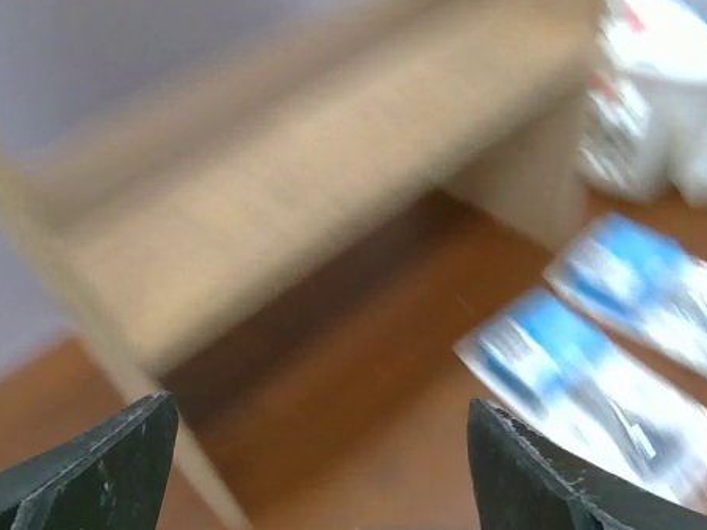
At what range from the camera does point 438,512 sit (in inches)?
16.81

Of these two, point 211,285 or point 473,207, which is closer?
point 211,285

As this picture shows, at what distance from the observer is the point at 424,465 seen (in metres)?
0.453

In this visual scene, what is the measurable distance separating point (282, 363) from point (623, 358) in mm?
287

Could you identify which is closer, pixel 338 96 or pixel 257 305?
pixel 338 96

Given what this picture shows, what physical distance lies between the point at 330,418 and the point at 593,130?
0.369 metres

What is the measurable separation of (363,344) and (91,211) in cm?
26.1

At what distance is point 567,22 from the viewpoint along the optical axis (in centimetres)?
44.8

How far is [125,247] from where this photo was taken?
1.116 feet

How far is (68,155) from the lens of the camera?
41.4 cm

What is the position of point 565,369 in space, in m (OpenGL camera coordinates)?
(0.166, -0.083, -0.473)

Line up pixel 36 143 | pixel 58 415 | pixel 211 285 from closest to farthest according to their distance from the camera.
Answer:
pixel 211 285, pixel 36 143, pixel 58 415

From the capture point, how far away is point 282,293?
0.594 metres

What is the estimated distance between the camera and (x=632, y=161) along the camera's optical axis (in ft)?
1.921

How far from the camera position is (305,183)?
36.1 centimetres

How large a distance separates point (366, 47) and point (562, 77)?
14.2cm

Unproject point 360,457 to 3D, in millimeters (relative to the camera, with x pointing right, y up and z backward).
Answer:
(5, -150, -464)

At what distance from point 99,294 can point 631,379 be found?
1.305 ft

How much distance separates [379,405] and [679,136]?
35.9 centimetres

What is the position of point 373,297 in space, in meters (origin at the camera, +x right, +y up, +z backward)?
(0.018, -0.032, -0.576)

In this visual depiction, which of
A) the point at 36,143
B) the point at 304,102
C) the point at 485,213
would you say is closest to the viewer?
the point at 304,102

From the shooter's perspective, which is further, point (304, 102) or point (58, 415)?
point (58, 415)

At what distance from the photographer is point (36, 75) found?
0.475 meters
